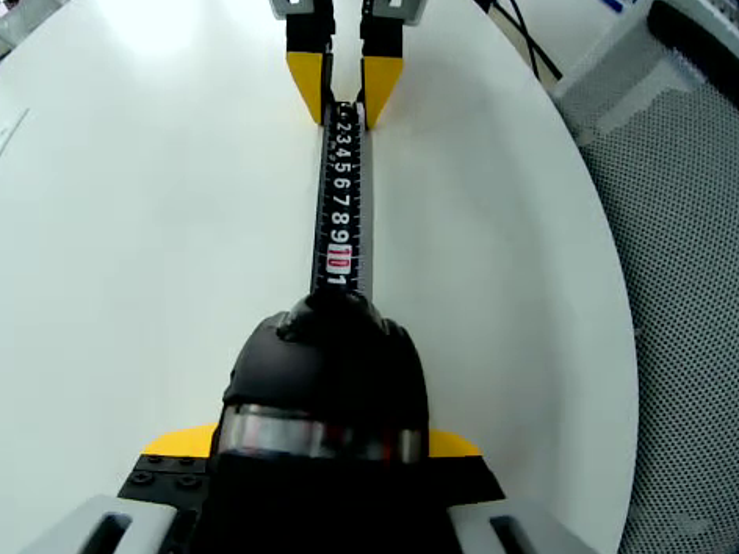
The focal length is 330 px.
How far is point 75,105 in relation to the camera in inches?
7.76

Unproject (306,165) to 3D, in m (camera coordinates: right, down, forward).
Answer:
(-0.035, -0.063, 0.176)

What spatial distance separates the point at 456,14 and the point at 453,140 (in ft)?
0.787

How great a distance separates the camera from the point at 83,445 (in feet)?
0.344

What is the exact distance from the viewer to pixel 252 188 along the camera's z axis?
0.167 meters

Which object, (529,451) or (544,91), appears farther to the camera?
(544,91)

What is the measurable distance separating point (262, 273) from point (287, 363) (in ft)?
0.300

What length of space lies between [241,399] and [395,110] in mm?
199

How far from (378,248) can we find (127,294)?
0.133 metres

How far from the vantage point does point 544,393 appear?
140 mm

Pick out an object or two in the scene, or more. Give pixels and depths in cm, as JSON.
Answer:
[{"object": "tape measure", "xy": [323, 365], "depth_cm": 6.8}]

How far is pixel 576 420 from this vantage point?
0.447 ft

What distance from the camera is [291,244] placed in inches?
6.16

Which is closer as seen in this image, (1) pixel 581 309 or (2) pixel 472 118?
(1) pixel 581 309

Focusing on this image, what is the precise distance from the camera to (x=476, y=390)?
0.456 ft

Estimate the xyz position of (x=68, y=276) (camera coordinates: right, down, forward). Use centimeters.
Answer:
(-17.9, -0.1, 13.7)

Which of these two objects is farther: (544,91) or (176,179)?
(544,91)

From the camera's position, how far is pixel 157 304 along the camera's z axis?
0.454 ft
